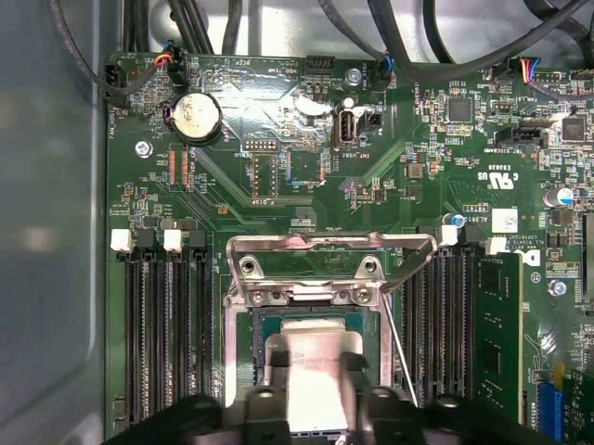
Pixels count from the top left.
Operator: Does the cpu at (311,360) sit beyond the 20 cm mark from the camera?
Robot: No.
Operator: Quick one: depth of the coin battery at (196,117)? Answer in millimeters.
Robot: Approximately 160 mm.
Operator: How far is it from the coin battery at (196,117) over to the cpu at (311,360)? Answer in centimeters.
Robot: Approximately 11.7 cm.
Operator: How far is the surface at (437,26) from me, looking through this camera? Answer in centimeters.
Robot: Approximately 18.9 cm.
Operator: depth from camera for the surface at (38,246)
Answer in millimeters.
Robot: Approximately 120 mm.
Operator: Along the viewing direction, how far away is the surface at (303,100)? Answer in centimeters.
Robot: Approximately 17.0 cm.
